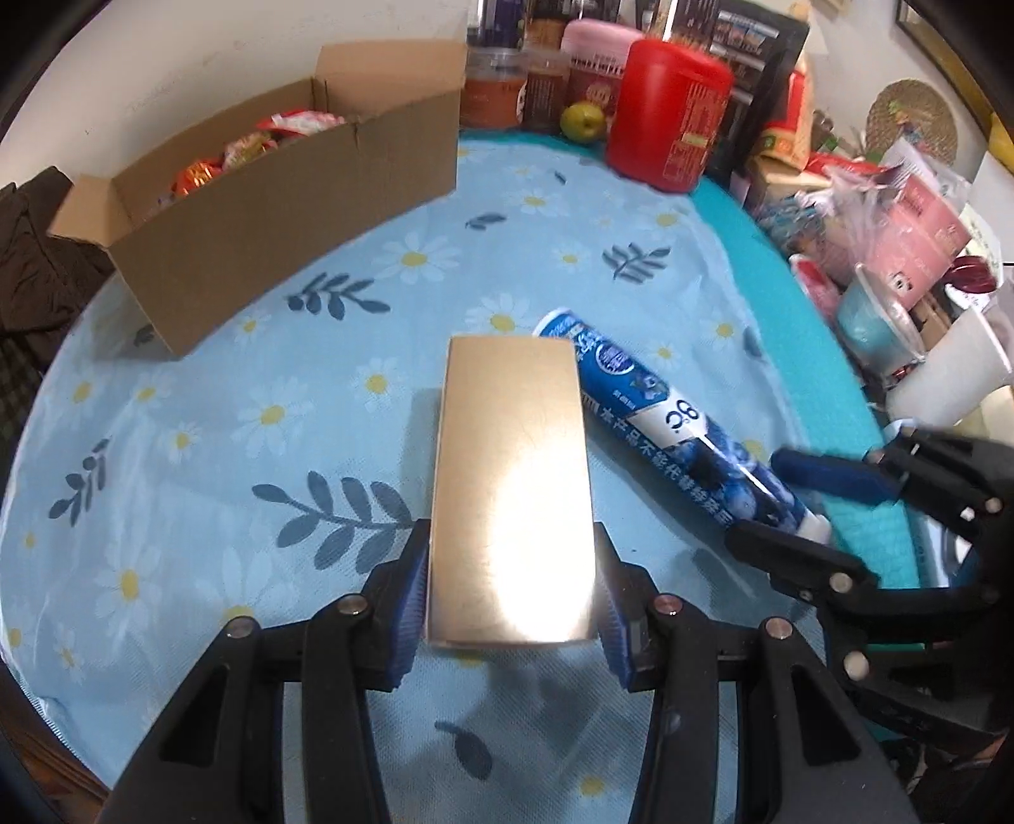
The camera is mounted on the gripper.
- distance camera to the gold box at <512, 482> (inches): 3.8
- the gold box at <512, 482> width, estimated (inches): 1.6
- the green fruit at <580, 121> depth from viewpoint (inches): 12.7
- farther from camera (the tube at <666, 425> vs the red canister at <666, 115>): red canister
